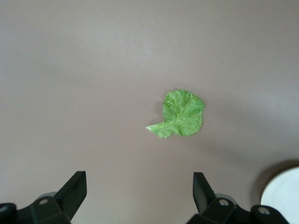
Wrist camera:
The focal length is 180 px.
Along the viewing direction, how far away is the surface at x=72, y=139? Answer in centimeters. 58.2
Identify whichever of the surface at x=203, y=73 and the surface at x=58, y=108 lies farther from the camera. surface at x=58, y=108
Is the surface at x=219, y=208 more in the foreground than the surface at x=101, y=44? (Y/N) Y
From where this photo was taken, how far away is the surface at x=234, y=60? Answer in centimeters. 45.6
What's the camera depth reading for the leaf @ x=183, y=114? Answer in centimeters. 49.5
